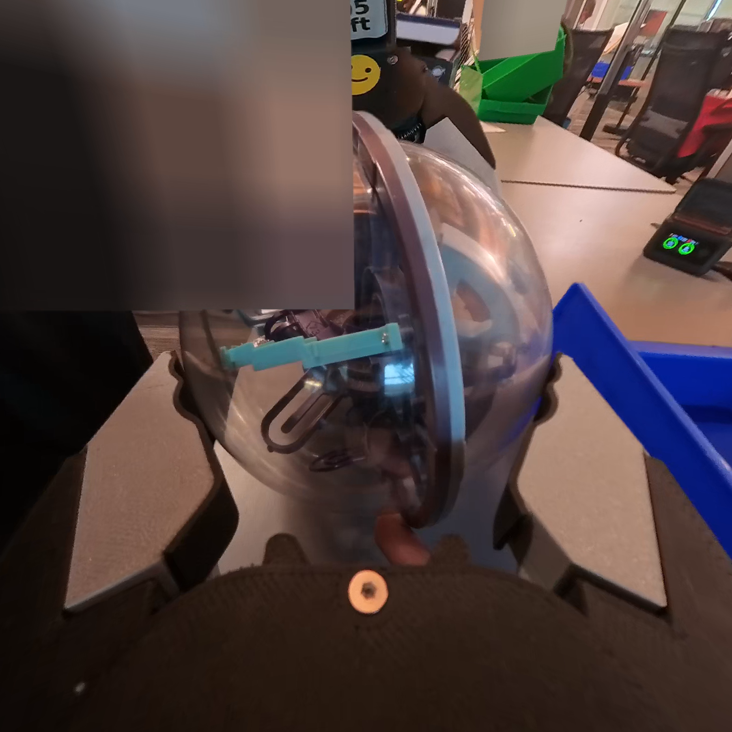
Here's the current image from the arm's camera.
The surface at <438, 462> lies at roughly 9 centimetres from the camera.
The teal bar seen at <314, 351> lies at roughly 9 centimetres from the camera.
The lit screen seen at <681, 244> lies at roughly 41 centimetres from the camera.
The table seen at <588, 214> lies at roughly 55 centimetres from the camera.
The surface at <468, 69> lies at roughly 105 centimetres from the camera.
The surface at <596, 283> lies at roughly 39 centimetres from the camera.
